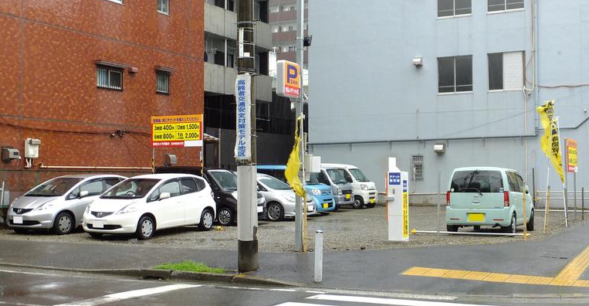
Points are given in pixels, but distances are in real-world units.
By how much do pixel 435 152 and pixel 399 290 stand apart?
69.7ft

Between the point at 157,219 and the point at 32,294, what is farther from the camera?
the point at 157,219

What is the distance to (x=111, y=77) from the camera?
2364cm

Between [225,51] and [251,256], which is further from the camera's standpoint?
[225,51]

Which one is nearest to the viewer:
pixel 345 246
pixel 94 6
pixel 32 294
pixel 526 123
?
pixel 32 294

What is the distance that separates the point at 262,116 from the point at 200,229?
69.2ft

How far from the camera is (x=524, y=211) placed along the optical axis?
1426 cm

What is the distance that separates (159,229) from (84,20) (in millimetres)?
9761

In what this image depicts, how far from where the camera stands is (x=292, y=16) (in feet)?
226

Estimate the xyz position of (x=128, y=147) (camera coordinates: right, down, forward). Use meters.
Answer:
(-6.45, -0.19, 24.18)

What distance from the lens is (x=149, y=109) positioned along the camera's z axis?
25188 millimetres

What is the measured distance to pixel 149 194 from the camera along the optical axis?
15.9 meters

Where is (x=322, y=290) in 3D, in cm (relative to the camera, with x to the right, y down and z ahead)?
(43, 211, 960)

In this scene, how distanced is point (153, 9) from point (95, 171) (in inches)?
283

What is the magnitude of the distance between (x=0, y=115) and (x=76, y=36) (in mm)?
4256

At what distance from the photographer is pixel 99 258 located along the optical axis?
1248 cm

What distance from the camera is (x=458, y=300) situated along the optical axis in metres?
8.71

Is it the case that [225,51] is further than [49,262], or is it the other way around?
[225,51]

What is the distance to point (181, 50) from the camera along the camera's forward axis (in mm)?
26884

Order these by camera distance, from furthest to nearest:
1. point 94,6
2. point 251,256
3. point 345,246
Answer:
point 94,6, point 345,246, point 251,256

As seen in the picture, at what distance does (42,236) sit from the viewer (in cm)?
1677

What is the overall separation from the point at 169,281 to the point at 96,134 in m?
13.5

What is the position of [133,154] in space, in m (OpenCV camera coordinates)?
(-6.32, 0.05, 24.37)
